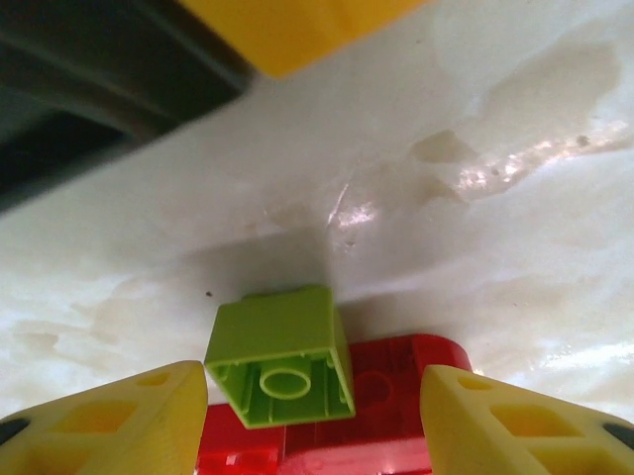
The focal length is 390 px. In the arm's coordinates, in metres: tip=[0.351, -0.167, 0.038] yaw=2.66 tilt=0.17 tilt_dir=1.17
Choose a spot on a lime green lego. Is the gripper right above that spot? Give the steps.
Lime green lego: pixel (282, 357)
Spot straight below the gripper: (313, 370)
Offset right in the picture ≈ -0.008 m
Offset up in the picture ≈ 0.002 m
Picture right, in the arm's axes = (cos(yaw), sin(yaw)) = (cos(2.66), sin(2.66)) = (-0.886, 0.463)
Picture up, in the arm's axes = (-sin(yaw), cos(yaw)) = (-0.463, -0.886)
Move = offset right · picture right + offset up · picture up = -0.008 · (-0.886, 0.463) + 0.002 · (-0.463, -0.886) = (0.006, -0.005) m
New position = tip + move = (0.351, -0.167) + (0.006, -0.005) = (0.357, -0.172) m
Distance to move = √(0.006² + (-0.005)²) = 0.008 m
Lined up (within 0.02 m)? 0.008 < 0.02, so yes
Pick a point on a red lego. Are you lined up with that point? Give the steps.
Red lego: pixel (396, 391)
Spot straight below the gripper: (313, 370)
Offset right in the picture ≈ 0.024 m
Offset up in the picture ≈ -0.016 m
Picture right, in the arm's axes = (cos(yaw), sin(yaw)) = (cos(2.66), sin(2.66)) = (-0.886, 0.463)
Picture up, in the arm's axes = (-sin(yaw), cos(yaw)) = (-0.463, -0.886)
Move = offset right · picture right + offset up · picture up = 0.024 · (-0.886, 0.463) + (-0.016) · (-0.463, -0.886) = (-0.014, 0.025) m
New position = tip + move = (0.351, -0.167) + (-0.014, 0.025) = (0.337, -0.142) m
Distance to move = √((-0.014)² + 0.025²) = 0.029 m
Lined up (within 0.02 m)? 0.029 ≥ 0.02, so no
